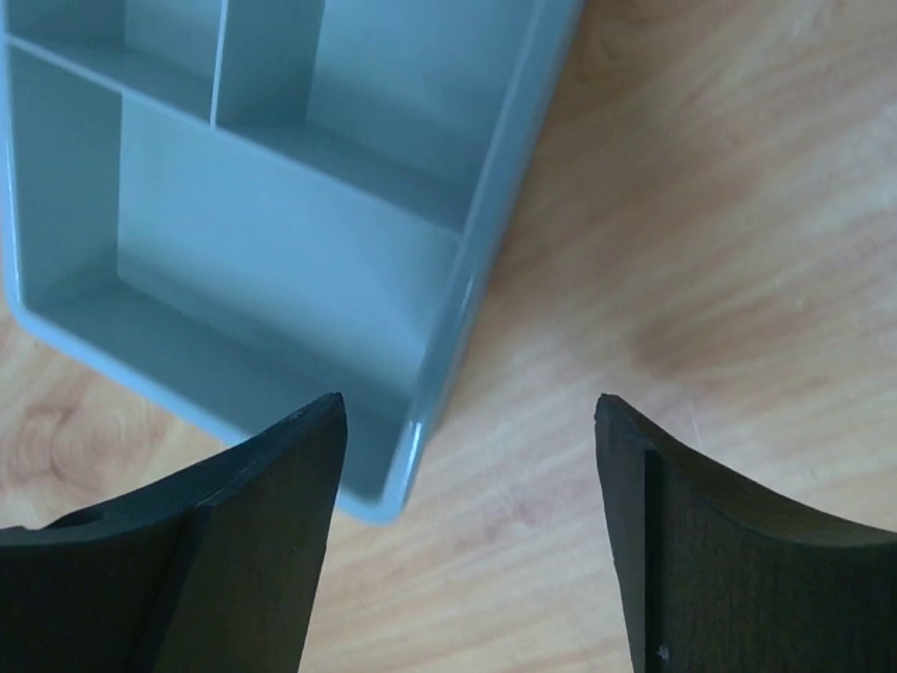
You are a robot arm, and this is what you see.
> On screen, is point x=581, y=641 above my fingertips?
No
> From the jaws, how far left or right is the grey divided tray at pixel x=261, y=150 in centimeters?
4.9cm to the left
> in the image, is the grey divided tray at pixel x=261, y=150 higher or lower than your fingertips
Higher
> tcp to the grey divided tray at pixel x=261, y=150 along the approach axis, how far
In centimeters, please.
About 4.4cm
